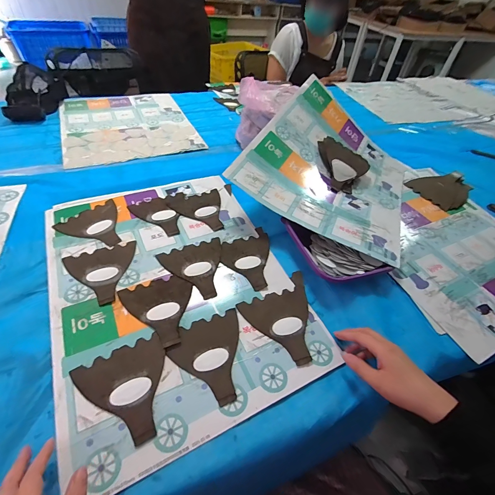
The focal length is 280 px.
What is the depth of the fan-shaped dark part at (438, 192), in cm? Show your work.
Endpoints: (411, 179), (459, 208)
True size ≈ 15.6 cm
Size in pixels = √((459 - 411)² + (208 - 179)²) = 56 px
Distance from the camera = focal length × true size / size in pixels = 280 × 15.6 / 56 = 78.0 cm
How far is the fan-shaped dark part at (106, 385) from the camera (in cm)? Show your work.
Endpoints: (112, 350), (155, 436)
True size ≈ 12.7 cm
Size in pixels = √((155 - 112)² + (436 - 350)²) = 96 px
Distance from the camera = focal length × true size / size in pixels = 280 × 12.7 / 96 = 37.0 cm
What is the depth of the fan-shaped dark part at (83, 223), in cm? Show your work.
Endpoints: (52, 226), (115, 226)
True size ≈ 13.0 cm
Size in pixels = 115 - 52 = 63 px
Distance from the camera = focal length × true size / size in pixels = 280 × 13.0 / 63 = 57.8 cm
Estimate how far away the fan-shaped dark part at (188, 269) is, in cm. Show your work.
Endpoints: (155, 257), (220, 257)
True size ≈ 12.2 cm
Size in pixels = 220 - 155 = 65 px
Distance from the camera = focal length × true size / size in pixels = 280 × 12.2 / 65 = 52.6 cm
